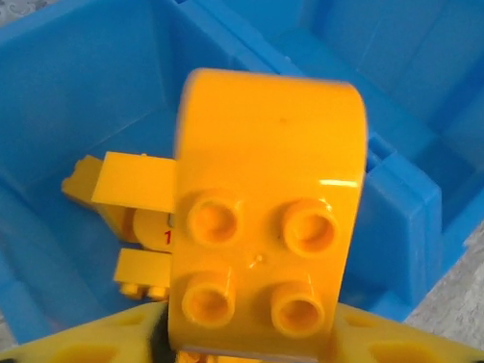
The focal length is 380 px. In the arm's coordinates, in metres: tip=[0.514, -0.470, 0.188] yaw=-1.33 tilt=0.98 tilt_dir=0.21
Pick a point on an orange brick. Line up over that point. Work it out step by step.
Orange brick: pixel (267, 191)
Where the gripper would land: (243, 323)
Error right in the image ≈ 0.002 m
Error up in the image ≈ 0.014 m
Image right, in the arm's axes = (cos(yaw), sin(yaw)) = (cos(-1.33), sin(-1.33)) = (0.238, -0.971)
Image up, in the arm's axes = (-sin(yaw), cos(yaw)) = (0.971, 0.238)
Move = error right × image right + error up × image up = 0.002 × (0.238, -0.971) + 0.014 × (0.971, 0.238) = (0.014, 0.001) m
Goal = tip + move = (0.514, -0.470) + (0.014, 0.001) = (0.528, -0.469) m
Length of the move = √(0.014² + 0.001²) = 0.014 m
Lined up before the move (within 0.02 m)? 0.014 < 0.02, so yes
